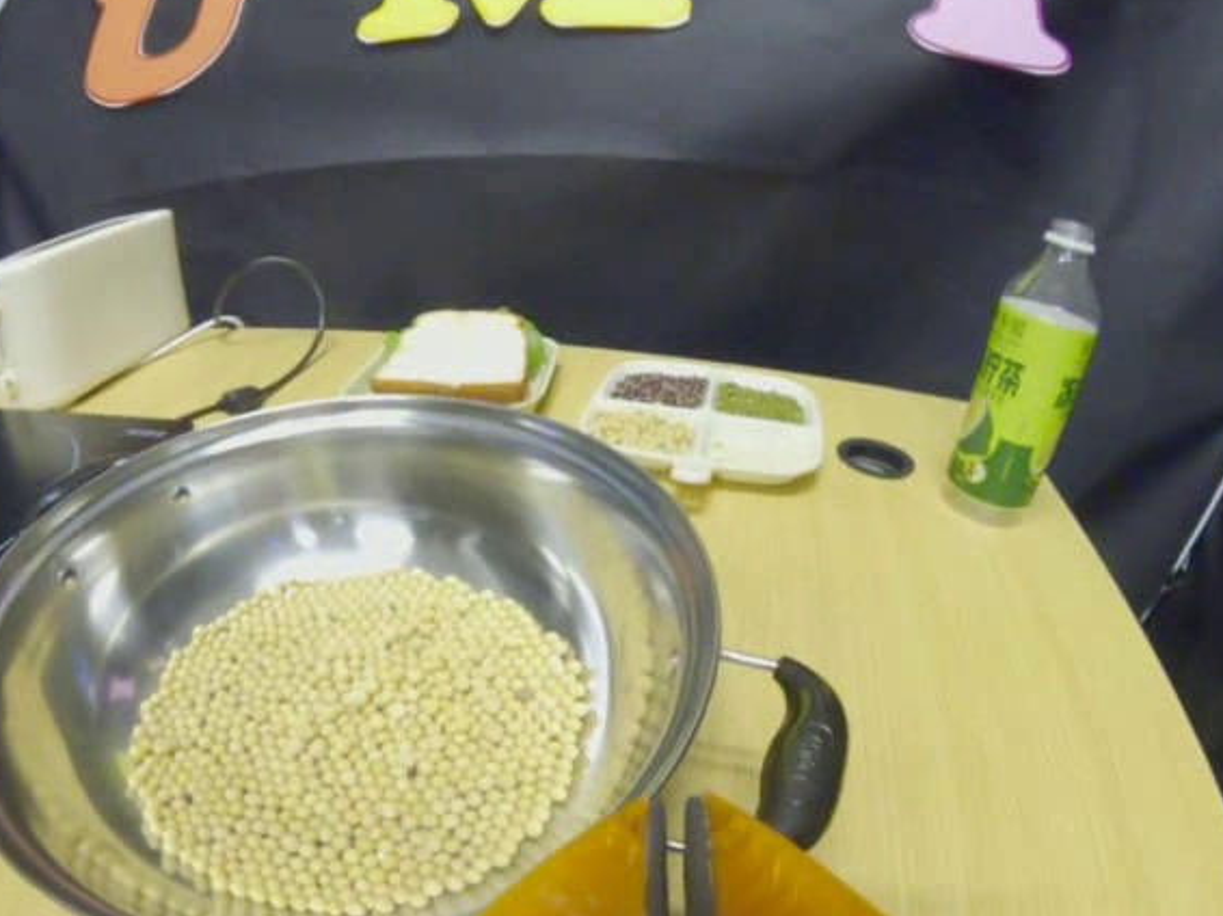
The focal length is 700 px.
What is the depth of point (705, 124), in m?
0.58
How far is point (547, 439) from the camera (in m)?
0.29
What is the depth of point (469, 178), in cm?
62.1
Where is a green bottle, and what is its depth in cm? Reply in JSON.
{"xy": [1049, 312], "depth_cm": 32.8}
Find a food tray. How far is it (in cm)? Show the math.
Position in the image: (740, 448)
Edge pixels: (586, 406), (821, 443)
Span in pixels = √((821 - 586)² + (443 - 406)²) = 238 px
Real span ≈ 16.5 cm
Depth = focal length · real span / span in pixels = 700 · 16.5 / 238 = 48.5 cm
